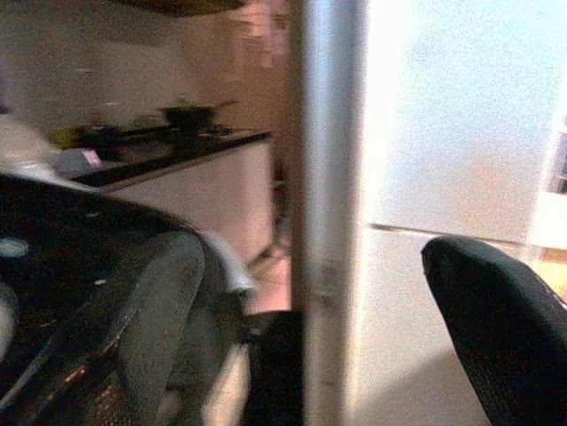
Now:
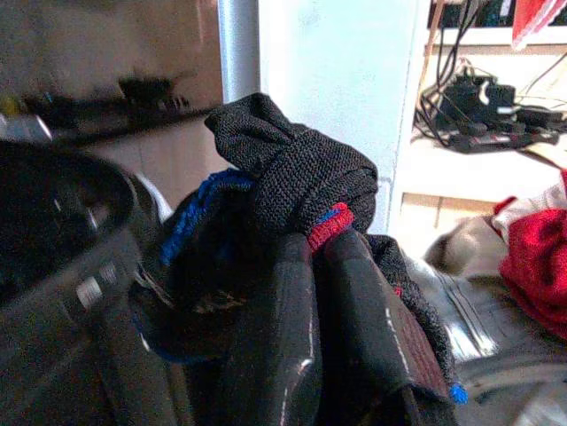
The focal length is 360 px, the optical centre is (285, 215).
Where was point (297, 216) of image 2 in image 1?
moved
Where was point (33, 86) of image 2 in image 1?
[84, 117]
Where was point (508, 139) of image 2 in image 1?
out of view
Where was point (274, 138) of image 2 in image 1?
moved
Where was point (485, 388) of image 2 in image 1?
out of view
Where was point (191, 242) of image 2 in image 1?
moved
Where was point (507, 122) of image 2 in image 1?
out of view
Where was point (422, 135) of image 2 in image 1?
hidden
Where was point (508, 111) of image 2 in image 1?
out of view
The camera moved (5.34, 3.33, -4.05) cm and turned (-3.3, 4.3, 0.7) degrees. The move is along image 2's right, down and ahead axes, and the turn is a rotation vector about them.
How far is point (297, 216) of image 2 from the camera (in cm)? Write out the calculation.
Match in image 1: it moved, so can't triangulate
Depth ≈ 9.7 cm
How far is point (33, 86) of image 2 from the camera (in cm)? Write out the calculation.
Match in image 1: (84, 117)
Lens distortion: small
With the camera's turn undone = (84, 117) rotated by (3.3, -4.3, -0.7) degrees = (41, 92)
Parallax in x = 41 - 33 = 8 px, too small to triangulate
Depth ≈ 105.0 cm
